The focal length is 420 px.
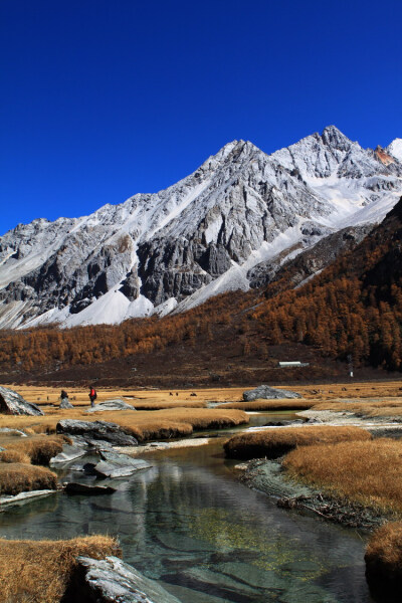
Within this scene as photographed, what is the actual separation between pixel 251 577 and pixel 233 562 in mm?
1051

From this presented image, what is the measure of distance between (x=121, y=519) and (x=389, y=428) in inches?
969

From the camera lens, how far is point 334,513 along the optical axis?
15.8 metres

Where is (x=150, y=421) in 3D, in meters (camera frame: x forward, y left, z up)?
(42.88, 5.18, -12.26)

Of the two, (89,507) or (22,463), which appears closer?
(89,507)

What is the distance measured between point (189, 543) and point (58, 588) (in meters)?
6.35

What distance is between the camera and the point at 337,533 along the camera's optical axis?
14.4m

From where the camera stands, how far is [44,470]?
2217cm

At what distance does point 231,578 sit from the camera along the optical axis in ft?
37.9

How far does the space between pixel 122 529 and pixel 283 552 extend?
6.08 metres

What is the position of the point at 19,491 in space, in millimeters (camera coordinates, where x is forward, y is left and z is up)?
(20172, 8710, -9144)

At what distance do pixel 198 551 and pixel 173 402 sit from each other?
58.8 metres

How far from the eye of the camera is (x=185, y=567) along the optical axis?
12.3 m

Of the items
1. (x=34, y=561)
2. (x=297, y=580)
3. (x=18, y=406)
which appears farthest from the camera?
(x=18, y=406)

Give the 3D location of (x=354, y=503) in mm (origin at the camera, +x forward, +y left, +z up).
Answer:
(15812, -5768, -7584)

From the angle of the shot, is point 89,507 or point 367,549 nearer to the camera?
point 367,549

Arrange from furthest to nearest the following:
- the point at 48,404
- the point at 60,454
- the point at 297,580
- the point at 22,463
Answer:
the point at 48,404 → the point at 60,454 → the point at 22,463 → the point at 297,580

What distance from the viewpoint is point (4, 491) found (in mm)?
19609

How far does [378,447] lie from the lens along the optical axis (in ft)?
67.5

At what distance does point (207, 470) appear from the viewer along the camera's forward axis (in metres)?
25.0

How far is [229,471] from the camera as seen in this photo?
2478cm

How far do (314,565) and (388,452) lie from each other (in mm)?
9024

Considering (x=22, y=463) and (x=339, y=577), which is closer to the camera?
(x=339, y=577)
